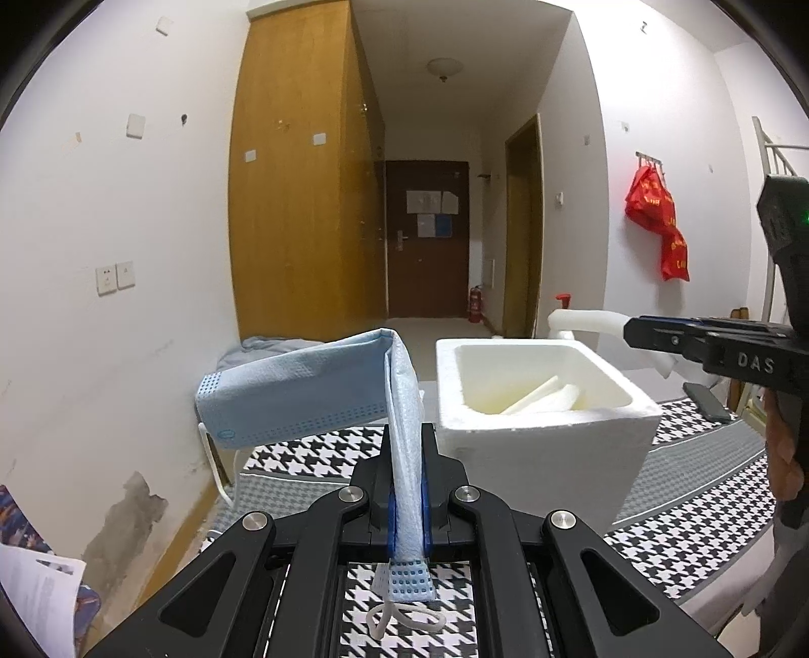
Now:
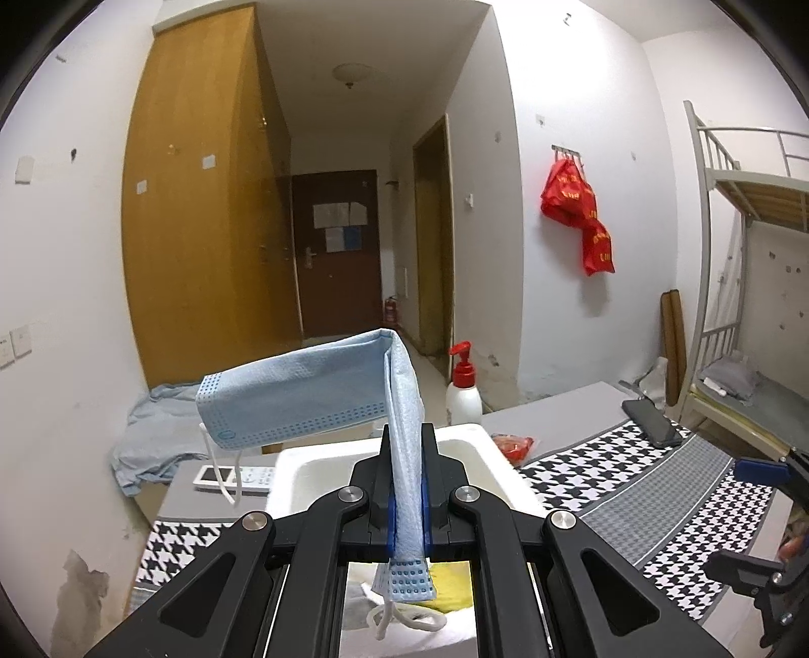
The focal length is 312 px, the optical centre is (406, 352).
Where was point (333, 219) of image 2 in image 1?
[425, 206]
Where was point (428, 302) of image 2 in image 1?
[513, 294]
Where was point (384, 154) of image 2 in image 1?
[475, 147]
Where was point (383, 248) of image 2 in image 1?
[472, 238]
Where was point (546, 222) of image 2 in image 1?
[629, 225]
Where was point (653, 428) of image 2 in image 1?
[707, 406]
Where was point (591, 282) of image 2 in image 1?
[667, 287]
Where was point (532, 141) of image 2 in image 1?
[618, 147]
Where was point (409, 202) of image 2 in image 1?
[500, 196]
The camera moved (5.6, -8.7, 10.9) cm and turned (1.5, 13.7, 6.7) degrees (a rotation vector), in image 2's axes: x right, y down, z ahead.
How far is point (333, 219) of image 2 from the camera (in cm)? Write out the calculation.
Match in image 1: (425, 206)
Lens distortion: too large to triangulate
Estimated depth ≈ 346.6 cm
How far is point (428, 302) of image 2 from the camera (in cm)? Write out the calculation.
Match in image 1: (513, 294)
Lens distortion: small
With the camera's turn undone = (513, 294) rotated by (-1.5, -13.7, -6.7) degrees = (428, 298)
Disparity in y = 298 - 302 = -4 px, too small to triangulate
Estimated depth ≈ 289.9 cm
